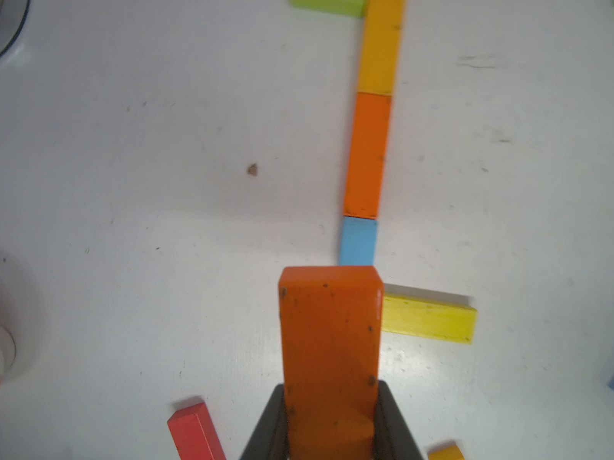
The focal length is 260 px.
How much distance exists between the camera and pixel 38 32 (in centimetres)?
23.0

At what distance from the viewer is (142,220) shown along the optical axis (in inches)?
9.09

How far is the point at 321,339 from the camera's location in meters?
0.07

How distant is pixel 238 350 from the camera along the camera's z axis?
0.23m

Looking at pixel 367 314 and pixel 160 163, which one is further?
pixel 160 163

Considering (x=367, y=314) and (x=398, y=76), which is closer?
(x=367, y=314)

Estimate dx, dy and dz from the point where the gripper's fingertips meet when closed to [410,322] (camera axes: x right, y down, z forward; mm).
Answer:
(85, 18, 119)

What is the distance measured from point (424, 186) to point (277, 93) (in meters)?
0.14

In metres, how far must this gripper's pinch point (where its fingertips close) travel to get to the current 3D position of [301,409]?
0.03

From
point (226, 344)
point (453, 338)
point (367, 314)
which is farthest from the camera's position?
point (226, 344)

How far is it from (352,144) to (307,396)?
0.18 meters

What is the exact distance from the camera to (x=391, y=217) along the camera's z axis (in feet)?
0.72

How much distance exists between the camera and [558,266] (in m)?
0.21

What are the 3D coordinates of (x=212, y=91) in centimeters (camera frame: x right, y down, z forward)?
(-7.9, -10.8, 22.4)

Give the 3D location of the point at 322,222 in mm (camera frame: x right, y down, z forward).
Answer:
(14, -5, 222)

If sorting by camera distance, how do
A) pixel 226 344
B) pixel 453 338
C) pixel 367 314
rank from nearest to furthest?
pixel 367 314, pixel 453 338, pixel 226 344

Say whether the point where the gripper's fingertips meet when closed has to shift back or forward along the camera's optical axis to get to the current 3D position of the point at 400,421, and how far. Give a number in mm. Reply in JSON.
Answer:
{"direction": "back", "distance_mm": 28}

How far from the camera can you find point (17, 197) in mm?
237

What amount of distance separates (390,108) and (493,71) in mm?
91

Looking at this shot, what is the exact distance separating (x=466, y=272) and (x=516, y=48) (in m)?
0.17

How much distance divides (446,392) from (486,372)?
39 mm

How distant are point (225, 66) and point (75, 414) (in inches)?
12.93

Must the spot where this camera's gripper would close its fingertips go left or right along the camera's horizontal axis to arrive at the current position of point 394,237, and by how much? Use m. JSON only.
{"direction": "right", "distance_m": 0.073}

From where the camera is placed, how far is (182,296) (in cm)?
23.0

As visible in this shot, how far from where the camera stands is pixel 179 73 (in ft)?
0.74

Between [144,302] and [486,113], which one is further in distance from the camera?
[144,302]

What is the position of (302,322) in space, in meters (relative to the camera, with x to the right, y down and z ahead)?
(-0.001, 0.023, 0.066)
